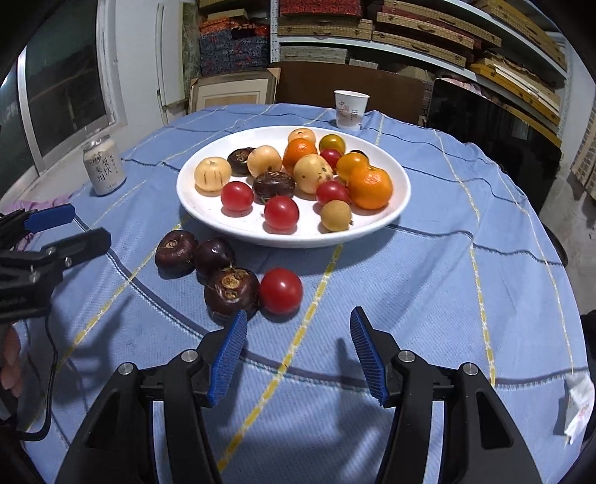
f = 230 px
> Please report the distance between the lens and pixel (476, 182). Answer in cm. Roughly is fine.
28 centimeters
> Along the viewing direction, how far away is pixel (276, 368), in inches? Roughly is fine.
5 inches
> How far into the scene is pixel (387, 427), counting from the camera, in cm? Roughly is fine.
10 centimeters
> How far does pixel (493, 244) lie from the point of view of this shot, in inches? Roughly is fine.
8 inches
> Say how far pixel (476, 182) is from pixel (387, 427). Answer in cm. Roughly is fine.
37 centimeters
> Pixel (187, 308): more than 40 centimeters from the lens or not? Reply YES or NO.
NO
